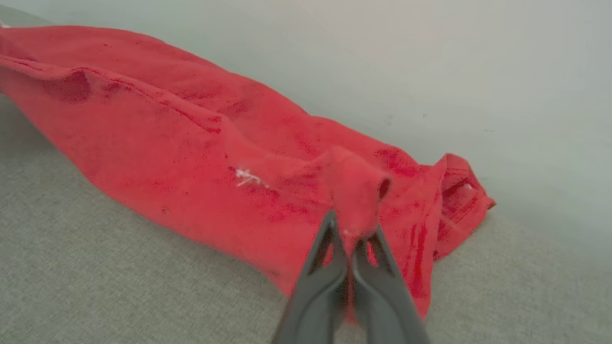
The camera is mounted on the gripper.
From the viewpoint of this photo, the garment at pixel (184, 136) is 18.7 cm away.
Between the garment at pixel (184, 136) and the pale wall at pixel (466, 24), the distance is 27.8 cm.
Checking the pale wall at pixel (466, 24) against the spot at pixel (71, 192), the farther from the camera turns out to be the pale wall at pixel (466, 24).
